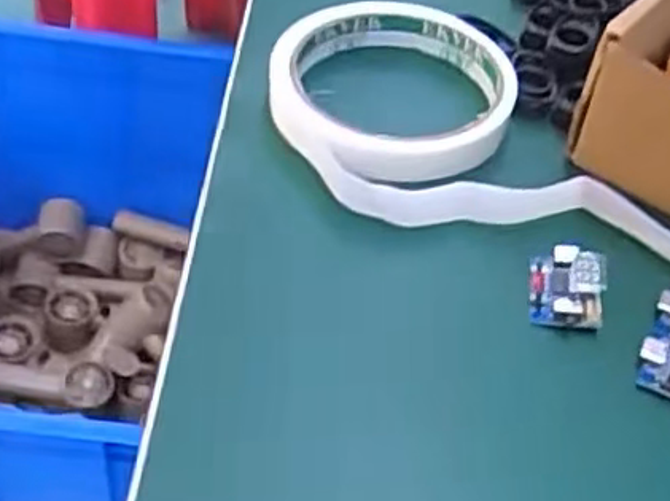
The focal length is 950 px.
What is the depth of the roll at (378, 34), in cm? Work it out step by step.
Opposite edges: (267, 93), (517, 92)
Real size ≈ 9.4 cm
Size in the image = √((517 - 267)² + (93 - 92)²) = 250 px
Distance = focal length · real size / size in the image = 950 · 9.4 / 250 = 35.7 cm
